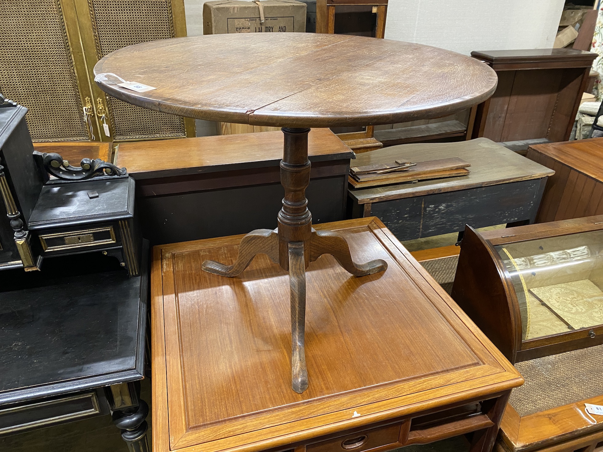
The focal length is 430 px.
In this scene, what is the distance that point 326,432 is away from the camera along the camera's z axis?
3.42 ft

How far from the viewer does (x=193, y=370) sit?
1.19 meters

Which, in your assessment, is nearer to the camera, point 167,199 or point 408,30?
point 167,199

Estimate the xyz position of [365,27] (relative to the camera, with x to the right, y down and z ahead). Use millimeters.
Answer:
(394, -1228, 2684)

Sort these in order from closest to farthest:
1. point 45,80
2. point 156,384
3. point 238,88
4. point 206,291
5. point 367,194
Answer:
point 238,88
point 156,384
point 206,291
point 367,194
point 45,80

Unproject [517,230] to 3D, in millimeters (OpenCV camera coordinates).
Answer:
(800, 16, 1602)

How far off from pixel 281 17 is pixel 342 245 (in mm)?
1611

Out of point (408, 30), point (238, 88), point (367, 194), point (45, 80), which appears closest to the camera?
point (238, 88)

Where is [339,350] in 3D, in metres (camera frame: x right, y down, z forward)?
(0.11, 0.36, 1.26)

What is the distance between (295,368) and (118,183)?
82 centimetres

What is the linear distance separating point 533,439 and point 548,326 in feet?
1.29

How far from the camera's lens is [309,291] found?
1.52m

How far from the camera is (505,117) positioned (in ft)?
11.8

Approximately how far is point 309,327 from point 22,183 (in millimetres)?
916

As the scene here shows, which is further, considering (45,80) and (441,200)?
(45,80)

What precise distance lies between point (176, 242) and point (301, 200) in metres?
0.69

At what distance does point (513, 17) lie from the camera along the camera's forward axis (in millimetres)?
3516

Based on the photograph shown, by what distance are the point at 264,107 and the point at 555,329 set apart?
51.3 inches

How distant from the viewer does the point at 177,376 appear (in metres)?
1.17

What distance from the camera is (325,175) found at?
5.83 feet

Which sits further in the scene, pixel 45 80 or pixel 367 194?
pixel 45 80

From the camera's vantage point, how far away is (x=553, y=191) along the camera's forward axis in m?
2.30

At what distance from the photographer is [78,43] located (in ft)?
7.30
